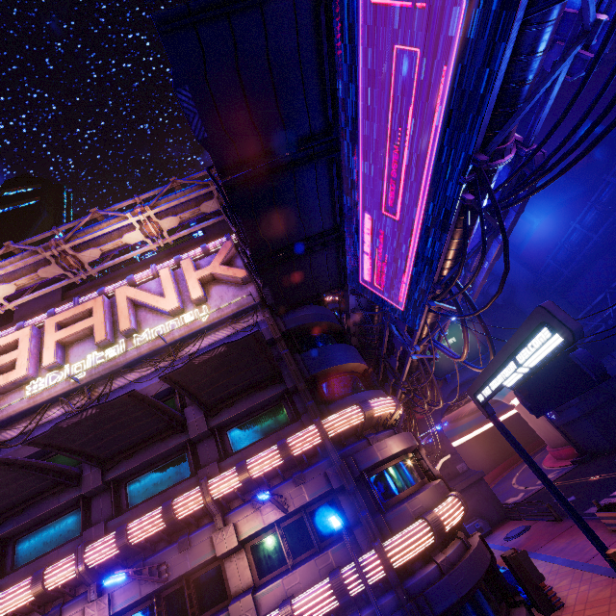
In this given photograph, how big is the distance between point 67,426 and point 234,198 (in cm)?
1023

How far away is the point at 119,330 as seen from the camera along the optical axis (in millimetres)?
16281

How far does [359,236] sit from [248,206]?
182 inches

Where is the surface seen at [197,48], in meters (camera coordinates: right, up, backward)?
(-2.72, 6.39, -7.59)

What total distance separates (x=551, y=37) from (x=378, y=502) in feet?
47.6

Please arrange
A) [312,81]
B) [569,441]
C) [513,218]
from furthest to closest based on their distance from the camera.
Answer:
[569,441]
[513,218]
[312,81]

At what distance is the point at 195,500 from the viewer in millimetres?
12125

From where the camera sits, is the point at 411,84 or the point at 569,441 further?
the point at 569,441

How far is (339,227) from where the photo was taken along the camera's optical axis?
13.7 meters

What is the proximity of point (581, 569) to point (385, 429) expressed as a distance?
9920 mm

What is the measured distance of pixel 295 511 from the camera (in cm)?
1234

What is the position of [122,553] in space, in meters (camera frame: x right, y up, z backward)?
(-7.15, -9.49, -11.88)

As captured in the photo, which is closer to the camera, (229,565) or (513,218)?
(513,218)

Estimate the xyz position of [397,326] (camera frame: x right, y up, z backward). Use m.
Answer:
(4.84, -1.01, -16.58)

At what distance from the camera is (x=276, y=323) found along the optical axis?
55.8 ft

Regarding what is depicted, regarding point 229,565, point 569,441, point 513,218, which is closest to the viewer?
point 513,218

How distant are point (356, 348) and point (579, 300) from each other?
31478 mm

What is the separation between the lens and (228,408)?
14.9 meters

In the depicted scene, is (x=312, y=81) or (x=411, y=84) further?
(x=312, y=81)

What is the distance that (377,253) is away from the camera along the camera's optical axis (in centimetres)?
1262

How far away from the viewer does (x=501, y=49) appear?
18.6ft

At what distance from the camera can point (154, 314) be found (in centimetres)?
1741

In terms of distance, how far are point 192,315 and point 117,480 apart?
27.4 ft
